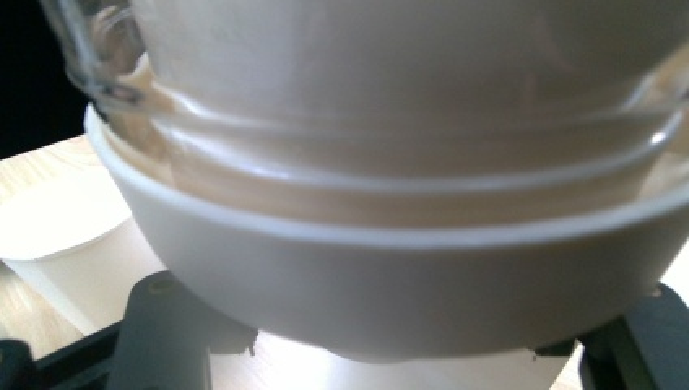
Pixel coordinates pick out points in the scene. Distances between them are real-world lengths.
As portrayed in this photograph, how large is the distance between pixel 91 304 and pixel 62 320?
7.4cm

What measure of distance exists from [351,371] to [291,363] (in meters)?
0.038

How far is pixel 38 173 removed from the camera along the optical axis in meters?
0.400

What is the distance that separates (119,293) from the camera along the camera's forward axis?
199 mm

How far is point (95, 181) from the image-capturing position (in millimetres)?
221

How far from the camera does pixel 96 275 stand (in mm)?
182

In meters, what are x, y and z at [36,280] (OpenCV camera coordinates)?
(-0.153, 0.043, 0.175)

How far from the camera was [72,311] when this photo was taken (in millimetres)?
193

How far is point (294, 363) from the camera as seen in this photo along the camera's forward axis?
0.210 m

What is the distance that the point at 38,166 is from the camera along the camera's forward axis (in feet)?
1.349

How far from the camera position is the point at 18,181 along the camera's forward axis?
38.3 centimetres

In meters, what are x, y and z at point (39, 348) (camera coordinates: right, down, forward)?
(-0.192, 0.097, 0.222)

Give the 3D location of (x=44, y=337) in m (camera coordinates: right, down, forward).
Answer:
(-0.194, 0.093, 0.228)

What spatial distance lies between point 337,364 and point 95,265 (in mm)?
138

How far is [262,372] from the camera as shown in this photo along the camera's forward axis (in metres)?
0.206
